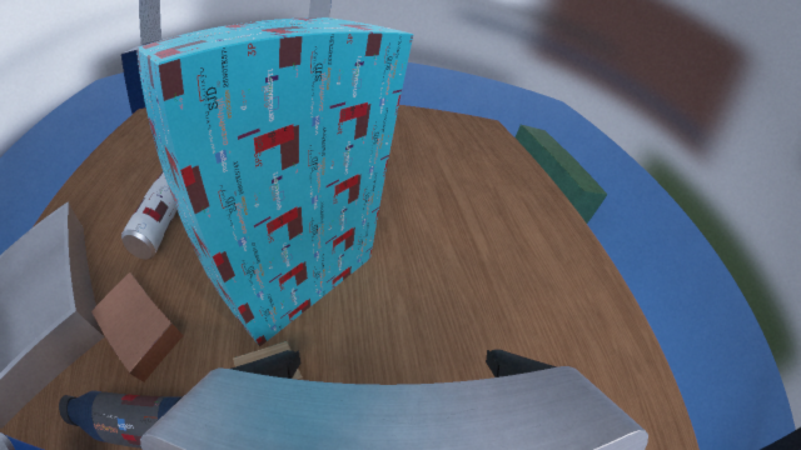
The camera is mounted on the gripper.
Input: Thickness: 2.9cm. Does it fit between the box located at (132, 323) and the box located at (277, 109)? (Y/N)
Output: Y
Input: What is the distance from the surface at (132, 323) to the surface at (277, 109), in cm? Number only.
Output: 26.0
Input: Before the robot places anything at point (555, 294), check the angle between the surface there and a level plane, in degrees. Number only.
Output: 0
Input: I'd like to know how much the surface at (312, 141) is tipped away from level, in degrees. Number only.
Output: 90
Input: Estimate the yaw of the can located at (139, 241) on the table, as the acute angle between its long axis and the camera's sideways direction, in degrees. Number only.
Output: 82
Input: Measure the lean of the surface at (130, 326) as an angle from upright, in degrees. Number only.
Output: 90
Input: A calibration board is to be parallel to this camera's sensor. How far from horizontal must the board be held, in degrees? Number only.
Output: 47
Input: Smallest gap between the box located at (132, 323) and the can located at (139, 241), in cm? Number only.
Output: 3.8
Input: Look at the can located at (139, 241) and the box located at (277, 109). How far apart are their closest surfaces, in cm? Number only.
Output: 8.8
